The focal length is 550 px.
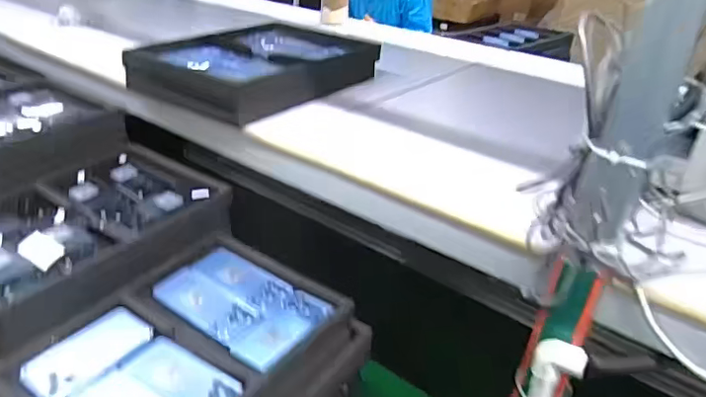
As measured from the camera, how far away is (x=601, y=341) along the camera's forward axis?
0.640m

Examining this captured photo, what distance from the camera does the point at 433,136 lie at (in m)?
1.034

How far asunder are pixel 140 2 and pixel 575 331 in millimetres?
2081

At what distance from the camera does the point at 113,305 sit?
752 mm

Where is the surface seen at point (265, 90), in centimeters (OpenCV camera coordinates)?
(-15.6, -19.0, 95.5)

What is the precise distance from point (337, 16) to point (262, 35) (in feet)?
1.656

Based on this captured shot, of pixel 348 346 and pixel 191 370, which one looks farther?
pixel 348 346

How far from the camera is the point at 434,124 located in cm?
104.6

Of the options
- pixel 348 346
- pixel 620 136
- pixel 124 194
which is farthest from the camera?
pixel 124 194

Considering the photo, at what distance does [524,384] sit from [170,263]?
1.718 feet

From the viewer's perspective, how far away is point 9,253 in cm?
77.3

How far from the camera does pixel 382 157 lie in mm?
996

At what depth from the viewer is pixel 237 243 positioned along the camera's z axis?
3.093ft

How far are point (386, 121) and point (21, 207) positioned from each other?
661 millimetres

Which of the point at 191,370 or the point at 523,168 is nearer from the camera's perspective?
the point at 191,370

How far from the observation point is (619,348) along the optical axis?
0.624 meters

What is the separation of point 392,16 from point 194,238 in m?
1.507

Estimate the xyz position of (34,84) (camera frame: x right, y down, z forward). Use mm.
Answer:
(-746, -267, 1212)

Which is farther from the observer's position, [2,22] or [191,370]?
[2,22]

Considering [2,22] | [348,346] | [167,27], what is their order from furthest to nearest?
[167,27], [2,22], [348,346]

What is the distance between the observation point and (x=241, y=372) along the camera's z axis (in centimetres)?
70.8

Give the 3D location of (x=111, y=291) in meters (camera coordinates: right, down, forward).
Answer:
(-0.349, 0.135, 0.757)

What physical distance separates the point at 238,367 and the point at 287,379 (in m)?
0.069
